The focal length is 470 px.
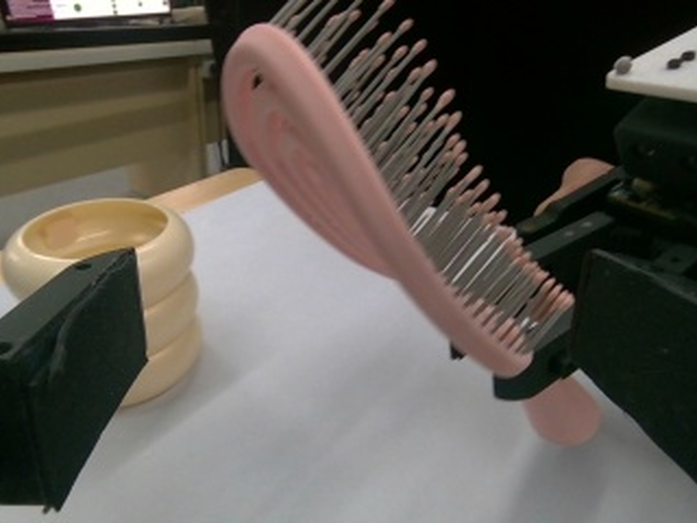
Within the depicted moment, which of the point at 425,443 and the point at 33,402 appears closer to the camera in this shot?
the point at 33,402

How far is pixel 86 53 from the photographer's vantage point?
1346 millimetres

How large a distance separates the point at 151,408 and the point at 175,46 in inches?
59.20

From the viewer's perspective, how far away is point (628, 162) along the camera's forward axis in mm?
201

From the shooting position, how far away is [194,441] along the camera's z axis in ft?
0.85

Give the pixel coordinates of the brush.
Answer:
[358,197]

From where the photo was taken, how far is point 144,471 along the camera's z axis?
239mm

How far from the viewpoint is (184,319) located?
0.28 metres

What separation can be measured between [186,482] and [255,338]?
0.12 metres

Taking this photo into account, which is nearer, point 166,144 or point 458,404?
point 458,404

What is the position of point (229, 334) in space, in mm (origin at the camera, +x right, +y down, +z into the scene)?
(-88, 53, 340)

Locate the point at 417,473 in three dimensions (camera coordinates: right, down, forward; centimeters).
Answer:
(3.6, 11.3, 25.5)

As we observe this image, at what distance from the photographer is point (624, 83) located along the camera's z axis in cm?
18.6

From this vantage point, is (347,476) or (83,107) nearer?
(347,476)

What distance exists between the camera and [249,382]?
30.1cm

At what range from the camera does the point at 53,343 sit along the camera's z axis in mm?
65

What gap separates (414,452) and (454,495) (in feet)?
0.10

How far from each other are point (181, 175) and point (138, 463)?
176.4 centimetres
